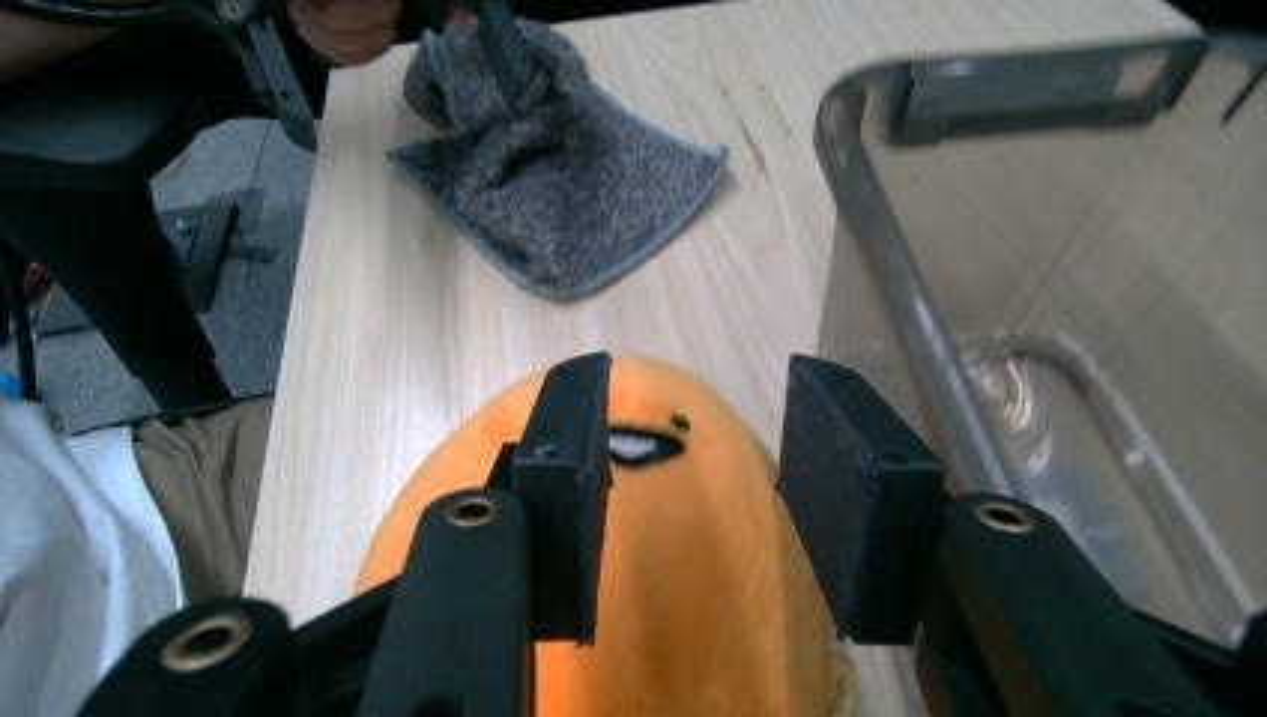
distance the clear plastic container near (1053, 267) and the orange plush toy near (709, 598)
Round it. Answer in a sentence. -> The distance is about 22 centimeters.
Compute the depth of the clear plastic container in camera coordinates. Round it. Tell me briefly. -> 27 centimeters or so.
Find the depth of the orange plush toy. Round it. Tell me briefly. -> Depth: 14 centimeters.
